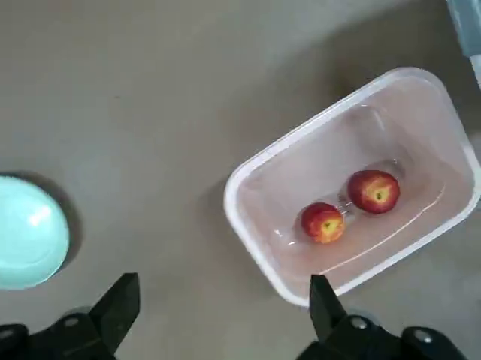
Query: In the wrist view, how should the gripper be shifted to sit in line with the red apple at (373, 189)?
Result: right by 0.221 meters / up by 0.000 meters
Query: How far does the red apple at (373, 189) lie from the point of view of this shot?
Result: 0.483 meters
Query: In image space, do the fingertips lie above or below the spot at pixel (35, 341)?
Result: above
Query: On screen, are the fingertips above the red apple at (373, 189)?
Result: no
